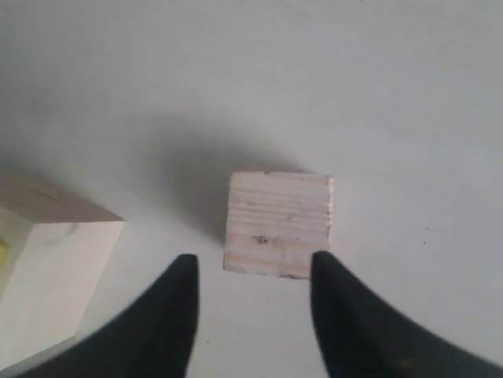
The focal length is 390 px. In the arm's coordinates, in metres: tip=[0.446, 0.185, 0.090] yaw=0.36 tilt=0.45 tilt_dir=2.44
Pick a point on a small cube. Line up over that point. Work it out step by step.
Small cube: at (280, 212)
Going straight down, the gripper lands at: (281, 251)
Error right in the picture ≈ -0.001 m
Error up in the picture ≈ 0.019 m
Picture right, in the arm's axes = (cos(yaw), sin(yaw)) = (cos(0.36), sin(0.36)) = (0.936, 0.352)
Picture up, in the arm's axes = (-sin(yaw), cos(yaw)) = (-0.352, 0.936)
Move = error right × picture right + error up × picture up = -0.001 × (0.936, 0.352) + 0.019 × (-0.352, 0.936) = (-0.008, 0.017) m
Target = tip + move = (0.446, 0.185) + (-0.008, 0.017) = (0.438, 0.202) m
Distance to move = √((-0.008)² + 0.017²) = 0.019 m
Lined up before moving (within 0.02 m)? 0.019 < 0.02, so yes
